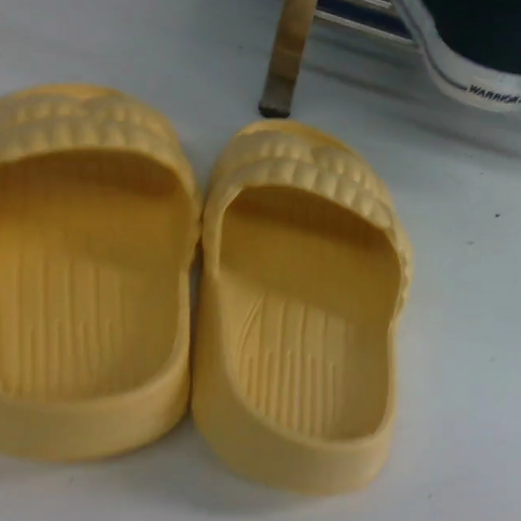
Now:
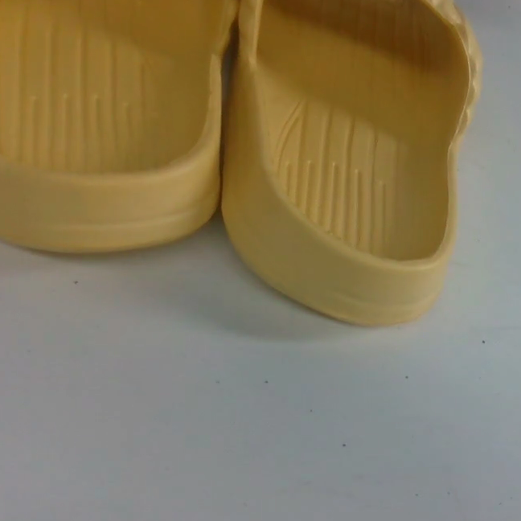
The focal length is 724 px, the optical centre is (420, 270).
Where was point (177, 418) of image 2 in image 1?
out of view
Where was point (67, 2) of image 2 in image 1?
[57, 233]
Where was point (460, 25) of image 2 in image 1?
[389, 227]
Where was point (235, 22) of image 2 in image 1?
[199, 241]
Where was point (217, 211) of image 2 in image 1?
[188, 410]
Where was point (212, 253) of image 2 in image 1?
[187, 443]
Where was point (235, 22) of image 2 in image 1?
[200, 241]
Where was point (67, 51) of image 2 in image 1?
[58, 280]
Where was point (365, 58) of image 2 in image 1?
[315, 247]
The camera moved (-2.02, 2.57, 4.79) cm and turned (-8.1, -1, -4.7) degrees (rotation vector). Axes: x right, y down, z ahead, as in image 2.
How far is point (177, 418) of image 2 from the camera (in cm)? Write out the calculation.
Match in image 1: out of view, so can't triangulate
Estimated depth ≈ 20.1 cm
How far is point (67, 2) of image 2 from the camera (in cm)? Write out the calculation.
Match in image 1: (57, 233)
Lens distortion: small
Without the rotation = (57, 233) rotated by (8.1, 1, 4.7) degrees = (74, 100)
Disparity in y = 100 − 2 = 98 px
Pixels from centre = 100 − 270 = -170 px
Depth = (focal length × move down − pixels from centre × move ahead) / disparity = (724 × 2.57 − (-170) × 4.79) / 98 = (1860.68 − (-814.3)) / 98 = 2674.98 / 98 = 27.3 cm
